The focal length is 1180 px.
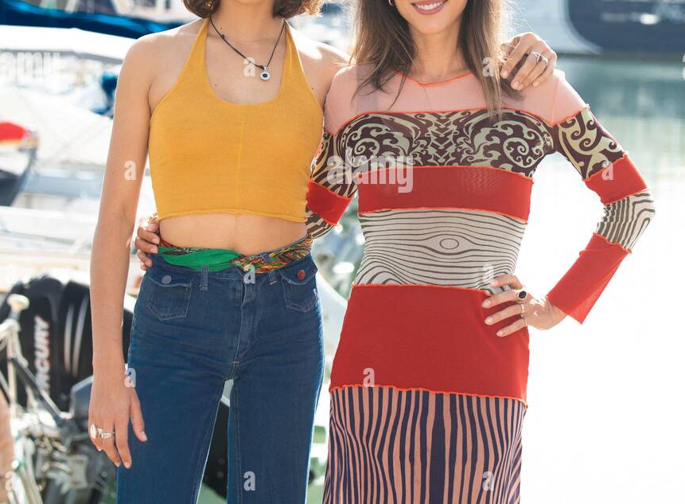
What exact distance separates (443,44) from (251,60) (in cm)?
41

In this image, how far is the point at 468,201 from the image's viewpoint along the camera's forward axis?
2381 millimetres

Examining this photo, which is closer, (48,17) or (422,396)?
(422,396)

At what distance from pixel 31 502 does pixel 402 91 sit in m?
3.95

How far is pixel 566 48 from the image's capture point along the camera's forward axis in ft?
130

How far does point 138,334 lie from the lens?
2.43 meters

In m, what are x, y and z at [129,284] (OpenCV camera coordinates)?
(-1.13, 0.17, 6.27)

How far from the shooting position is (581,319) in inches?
100

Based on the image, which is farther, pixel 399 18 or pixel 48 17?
pixel 48 17

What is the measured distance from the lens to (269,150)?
7.93 ft

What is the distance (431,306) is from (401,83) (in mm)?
476

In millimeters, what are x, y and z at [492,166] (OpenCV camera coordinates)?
(305, -175, 2391)

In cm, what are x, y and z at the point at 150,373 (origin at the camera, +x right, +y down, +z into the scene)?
(-39, 25, 241)

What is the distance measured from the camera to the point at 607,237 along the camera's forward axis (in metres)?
2.52

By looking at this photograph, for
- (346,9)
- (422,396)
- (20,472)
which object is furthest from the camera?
(20,472)

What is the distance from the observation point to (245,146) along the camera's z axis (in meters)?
2.40

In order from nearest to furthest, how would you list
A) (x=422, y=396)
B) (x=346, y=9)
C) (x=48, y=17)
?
(x=422, y=396) → (x=346, y=9) → (x=48, y=17)

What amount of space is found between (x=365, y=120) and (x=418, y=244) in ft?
0.92

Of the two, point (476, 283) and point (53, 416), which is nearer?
point (476, 283)

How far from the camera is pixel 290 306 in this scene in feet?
8.01

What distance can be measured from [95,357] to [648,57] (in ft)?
126

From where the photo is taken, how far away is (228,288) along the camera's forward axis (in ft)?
7.87

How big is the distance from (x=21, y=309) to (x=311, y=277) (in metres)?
4.22
